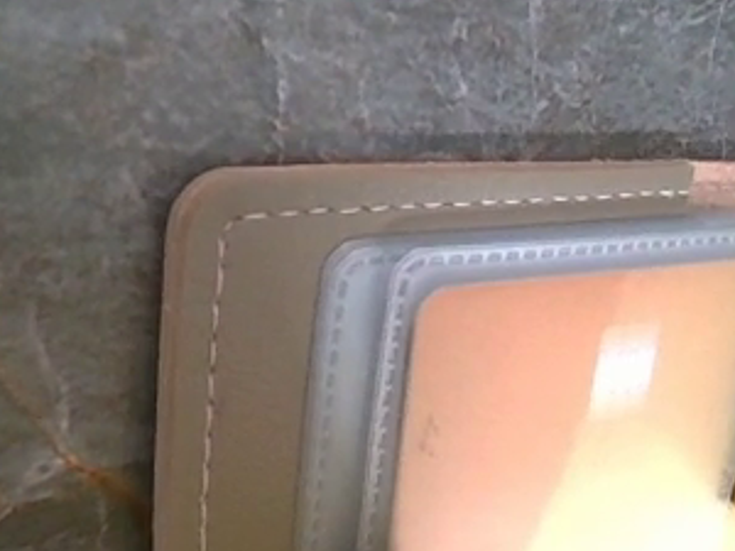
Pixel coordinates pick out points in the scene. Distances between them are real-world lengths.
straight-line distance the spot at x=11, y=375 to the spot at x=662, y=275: 6.5 cm
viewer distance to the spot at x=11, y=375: 7.3 cm
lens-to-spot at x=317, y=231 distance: 8.1 cm
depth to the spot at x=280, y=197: 7.8 cm
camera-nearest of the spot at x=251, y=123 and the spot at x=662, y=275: the spot at x=251, y=123
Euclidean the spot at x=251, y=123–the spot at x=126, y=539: 3.8 cm
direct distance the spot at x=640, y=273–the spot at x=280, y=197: 4.1 cm
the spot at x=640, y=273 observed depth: 9.9 cm
